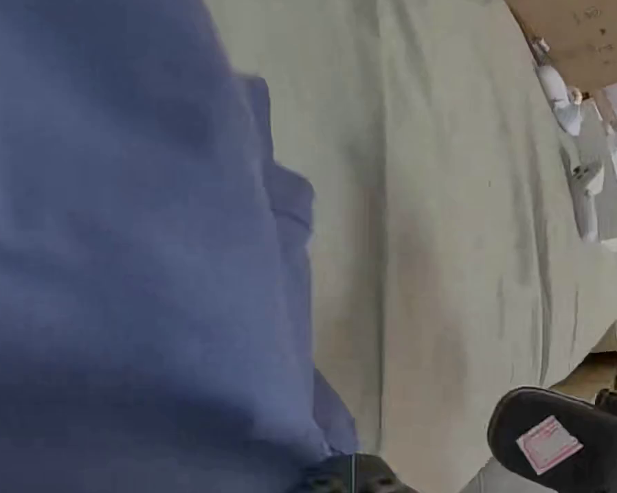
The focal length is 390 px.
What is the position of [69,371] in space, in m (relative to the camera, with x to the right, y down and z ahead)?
(-0.057, 0.027, 0.079)

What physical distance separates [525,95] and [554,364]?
0.32 metres

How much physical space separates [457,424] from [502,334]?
0.08 meters

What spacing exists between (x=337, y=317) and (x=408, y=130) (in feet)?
0.39

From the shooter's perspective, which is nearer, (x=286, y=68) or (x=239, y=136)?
(x=239, y=136)

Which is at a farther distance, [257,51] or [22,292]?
[257,51]

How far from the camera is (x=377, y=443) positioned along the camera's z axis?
0.14 metres

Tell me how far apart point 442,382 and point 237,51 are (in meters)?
0.17

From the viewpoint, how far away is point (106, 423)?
8.0 cm

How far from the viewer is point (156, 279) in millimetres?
97

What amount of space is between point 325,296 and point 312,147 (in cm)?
6.0

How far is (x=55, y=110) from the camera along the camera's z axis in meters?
0.09

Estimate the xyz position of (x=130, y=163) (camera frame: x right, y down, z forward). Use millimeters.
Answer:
(-50, -24, 103)

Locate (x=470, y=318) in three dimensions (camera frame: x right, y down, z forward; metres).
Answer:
(0.091, 0.039, 0.204)

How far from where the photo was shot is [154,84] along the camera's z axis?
0.11m

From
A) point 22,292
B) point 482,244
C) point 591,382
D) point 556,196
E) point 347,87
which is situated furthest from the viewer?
point 591,382

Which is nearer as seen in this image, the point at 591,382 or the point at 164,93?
the point at 164,93

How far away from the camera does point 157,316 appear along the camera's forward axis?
0.311ft

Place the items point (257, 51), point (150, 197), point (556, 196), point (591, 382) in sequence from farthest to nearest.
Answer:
point (591, 382)
point (556, 196)
point (257, 51)
point (150, 197)

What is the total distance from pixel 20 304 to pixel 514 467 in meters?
0.17

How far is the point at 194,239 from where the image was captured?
0.11 meters

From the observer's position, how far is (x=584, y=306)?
39.1cm

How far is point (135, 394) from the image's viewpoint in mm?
86
